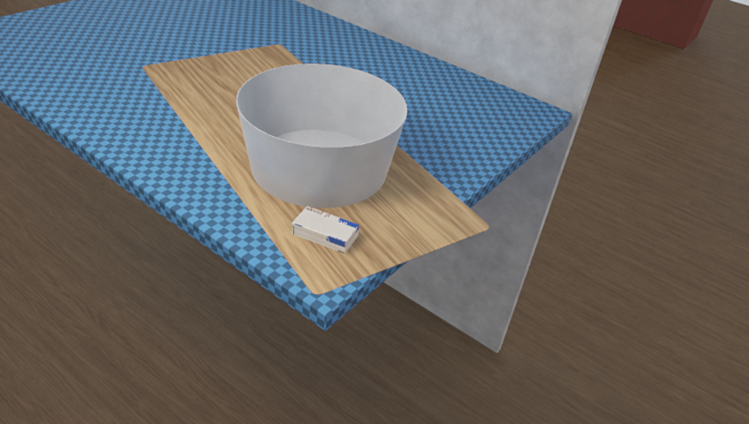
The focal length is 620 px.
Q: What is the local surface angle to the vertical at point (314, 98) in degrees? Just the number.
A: 9
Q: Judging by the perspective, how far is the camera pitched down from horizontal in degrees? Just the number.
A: 38
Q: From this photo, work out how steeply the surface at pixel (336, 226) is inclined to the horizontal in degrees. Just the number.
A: 0
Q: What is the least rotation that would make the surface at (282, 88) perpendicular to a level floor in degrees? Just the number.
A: 9
